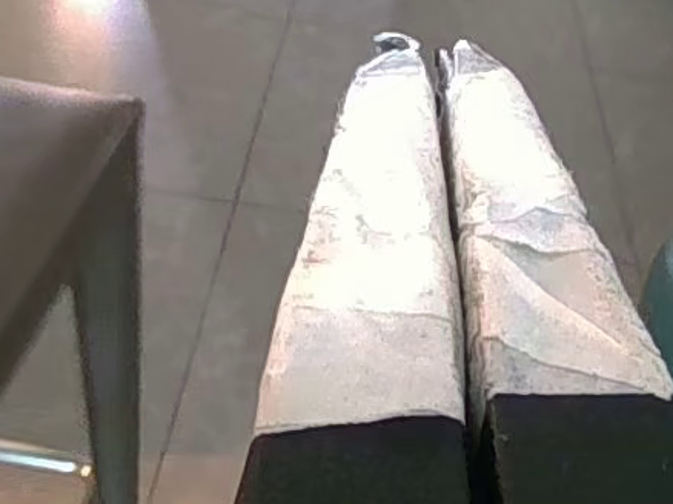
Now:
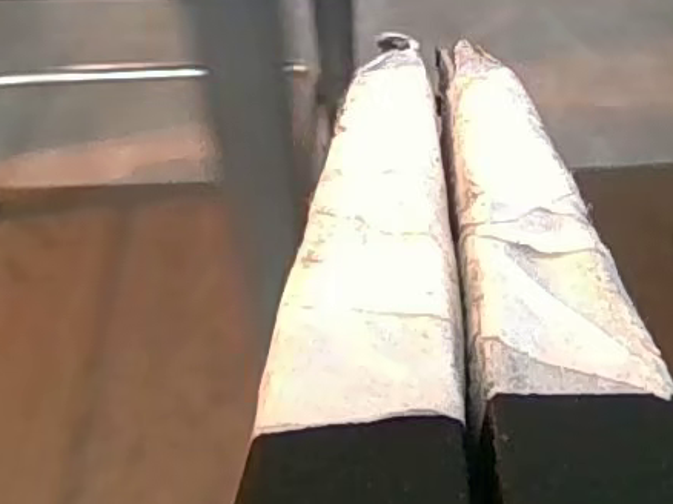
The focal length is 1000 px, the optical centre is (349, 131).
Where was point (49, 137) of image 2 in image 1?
out of view
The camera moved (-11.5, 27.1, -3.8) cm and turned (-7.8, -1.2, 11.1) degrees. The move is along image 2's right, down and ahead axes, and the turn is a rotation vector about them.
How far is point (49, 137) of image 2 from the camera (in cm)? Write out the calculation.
Match in image 1: out of view, so can't triangulate
Depth ≈ 114.6 cm
